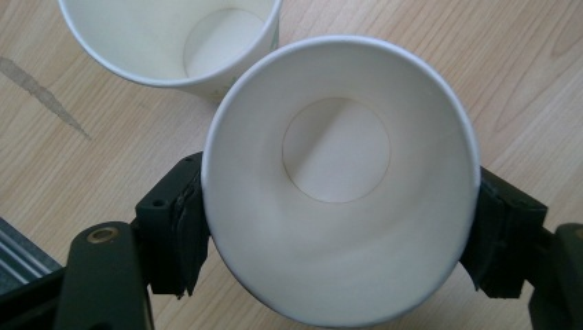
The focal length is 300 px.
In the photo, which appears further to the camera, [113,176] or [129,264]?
[113,176]

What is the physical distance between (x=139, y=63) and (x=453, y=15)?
0.160 m

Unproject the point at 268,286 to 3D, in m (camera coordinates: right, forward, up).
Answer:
(-0.006, 0.082, -0.033)

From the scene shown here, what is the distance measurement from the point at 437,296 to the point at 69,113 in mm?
235

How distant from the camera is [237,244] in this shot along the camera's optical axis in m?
0.085

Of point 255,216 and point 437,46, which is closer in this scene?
point 255,216

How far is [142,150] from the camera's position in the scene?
172mm

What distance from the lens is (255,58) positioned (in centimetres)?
8.5

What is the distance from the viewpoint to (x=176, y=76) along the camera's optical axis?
0.507 ft

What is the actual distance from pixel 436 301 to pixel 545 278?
11.0cm

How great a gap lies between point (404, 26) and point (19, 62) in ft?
0.737

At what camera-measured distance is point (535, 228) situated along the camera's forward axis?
0.068 meters

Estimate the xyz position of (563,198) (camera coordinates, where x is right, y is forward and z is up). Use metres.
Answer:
(0.145, 0.158, -0.018)

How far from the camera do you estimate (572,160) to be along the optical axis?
0.519ft

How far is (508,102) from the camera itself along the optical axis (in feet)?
0.526

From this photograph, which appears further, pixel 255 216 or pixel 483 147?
pixel 483 147

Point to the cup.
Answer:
[340,179]

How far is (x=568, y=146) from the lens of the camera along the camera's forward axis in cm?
15.8
